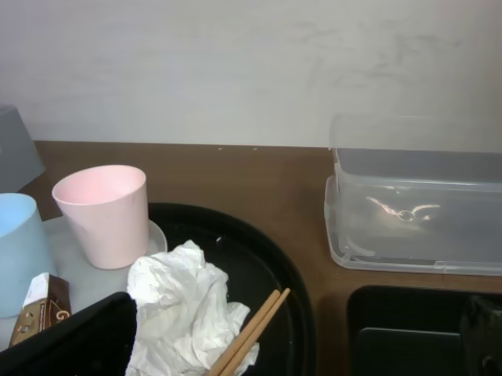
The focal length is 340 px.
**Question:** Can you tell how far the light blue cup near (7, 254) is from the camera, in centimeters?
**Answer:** Roughly 25.2 centimeters from the viewpoint.

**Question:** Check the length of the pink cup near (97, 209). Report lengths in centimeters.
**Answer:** I make the pink cup near (97, 209) about 10.0 centimeters.

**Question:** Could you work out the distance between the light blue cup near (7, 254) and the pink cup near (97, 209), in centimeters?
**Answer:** Around 6.7 centimeters, point to point.

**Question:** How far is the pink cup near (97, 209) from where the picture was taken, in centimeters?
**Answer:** Close to 28.4 centimeters.

